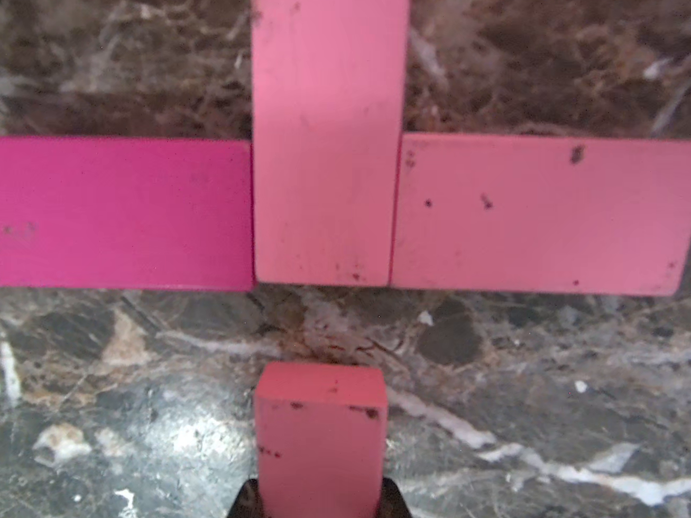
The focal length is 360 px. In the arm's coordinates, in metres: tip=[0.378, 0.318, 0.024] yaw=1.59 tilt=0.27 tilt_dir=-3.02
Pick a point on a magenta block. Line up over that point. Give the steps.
Magenta block: pixel (102, 214)
Spot straight below the gripper: (316, 495)
Error right in the picture ≈ -0.044 m
Error up in the picture ≈ 0.069 m
Picture right, in the arm's axes = (cos(yaw), sin(yaw)) = (cos(1.59), sin(1.59)) = (-0.019, 1.000)
Picture up, in the arm's axes = (-sin(yaw), cos(yaw)) = (-1.000, -0.019)
Move = error right × picture right + error up × picture up = -0.044 × (-0.019, 1.000) + 0.069 × (-1.000, -0.019) = (-0.068, -0.045) m
Goal = tip + move = (0.378, 0.318) + (-0.068, -0.045) = (0.310, 0.273) m
Distance to move = √((-0.068)² + (-0.045)²) = 0.082 m
Lined up before the move (within 0.02 m)? 0.082 ≥ 0.02, so no
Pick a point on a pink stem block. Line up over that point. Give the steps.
Pink stem block: pixel (329, 131)
Spot straight below the gripper: (316, 495)
Error right in the picture ≈ 0.003 m
Error up in the picture ≈ 0.084 m
Picture right, in the arm's axes = (cos(yaw), sin(yaw)) = (cos(1.59), sin(1.59)) = (-0.019, 1.000)
Picture up, in the arm's axes = (-sin(yaw), cos(yaw)) = (-1.000, -0.019)
Move = error right × picture right + error up × picture up = 0.003 × (-0.019, 1.000) + 0.084 × (-1.000, -0.019) = (-0.084, 0.001) m
Goal = tip + move = (0.378, 0.318) + (-0.084, 0.001) = (0.294, 0.319) m
Distance to move = √((-0.084)² + 0.001²) = 0.084 m
Lined up before the move (within 0.02 m)? 0.084 ≥ 0.02, so no
